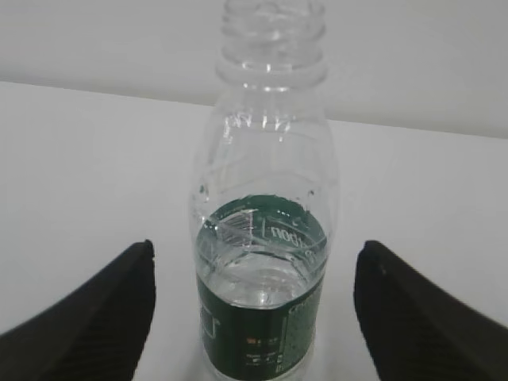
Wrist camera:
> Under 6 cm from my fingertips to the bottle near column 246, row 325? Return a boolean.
true
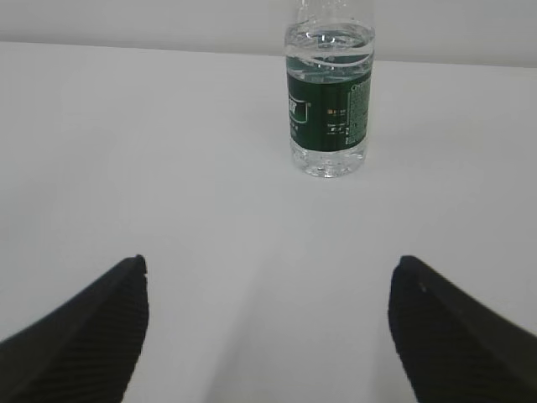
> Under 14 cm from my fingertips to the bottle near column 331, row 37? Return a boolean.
false
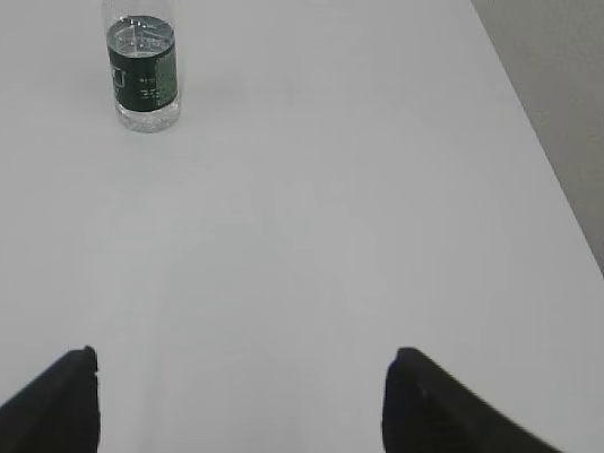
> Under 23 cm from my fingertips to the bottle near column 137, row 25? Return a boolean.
false
